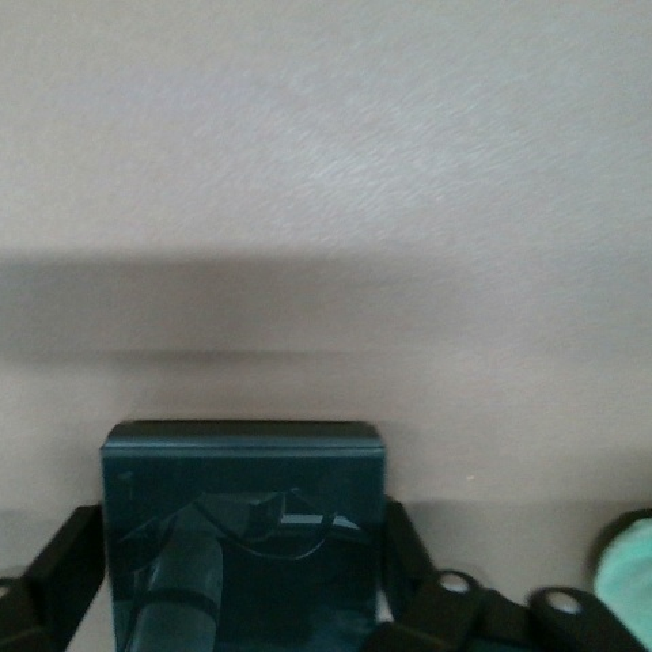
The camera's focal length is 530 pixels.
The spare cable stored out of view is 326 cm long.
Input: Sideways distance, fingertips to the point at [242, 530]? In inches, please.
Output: 0.1 inches right, approximately.
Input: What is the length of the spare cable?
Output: 326 cm
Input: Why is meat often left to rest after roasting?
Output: Resting helps the meat keep its juices when it is carved.
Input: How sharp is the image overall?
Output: The image is rather soft and grainy, with little fine detail.
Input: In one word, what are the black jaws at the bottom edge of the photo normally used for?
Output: Gripping
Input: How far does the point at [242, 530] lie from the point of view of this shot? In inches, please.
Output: Roughly 5.2 inches.
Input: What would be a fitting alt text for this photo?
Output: A dark, glossy, square-faced object sits between black gripper parts in front of a plain pale surface.
